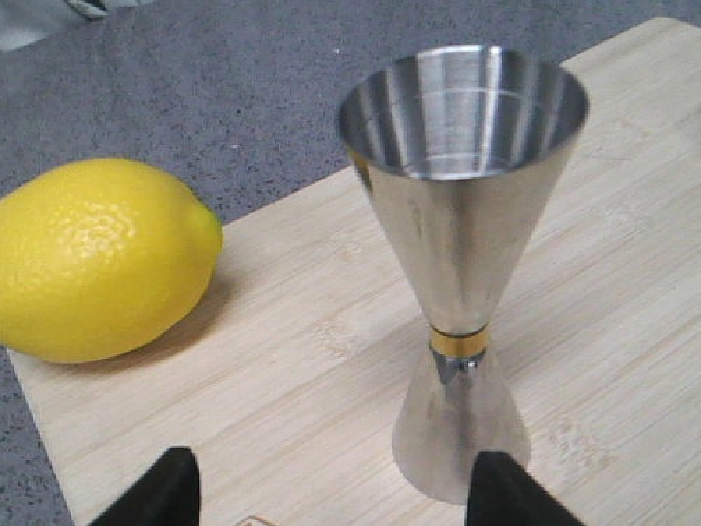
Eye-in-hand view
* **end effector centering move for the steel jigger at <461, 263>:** right 26 mm and up 31 mm
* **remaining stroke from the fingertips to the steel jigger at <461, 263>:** 33 mm
